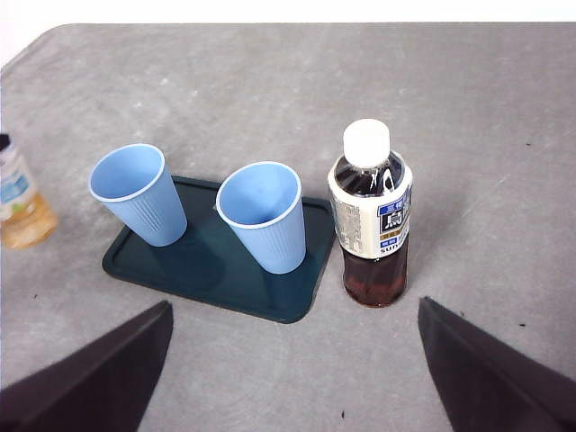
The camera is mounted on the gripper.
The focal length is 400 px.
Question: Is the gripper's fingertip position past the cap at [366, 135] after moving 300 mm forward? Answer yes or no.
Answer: Yes.

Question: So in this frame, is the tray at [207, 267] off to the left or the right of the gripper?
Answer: Left.

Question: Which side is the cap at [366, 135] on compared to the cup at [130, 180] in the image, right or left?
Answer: Right.

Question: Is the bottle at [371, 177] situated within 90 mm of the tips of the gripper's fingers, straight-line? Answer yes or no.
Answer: No.

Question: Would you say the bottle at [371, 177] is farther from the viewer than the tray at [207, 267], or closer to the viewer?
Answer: Closer.

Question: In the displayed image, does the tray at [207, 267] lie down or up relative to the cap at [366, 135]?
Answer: Down.

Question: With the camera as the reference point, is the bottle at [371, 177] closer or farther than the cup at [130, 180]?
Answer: Closer.

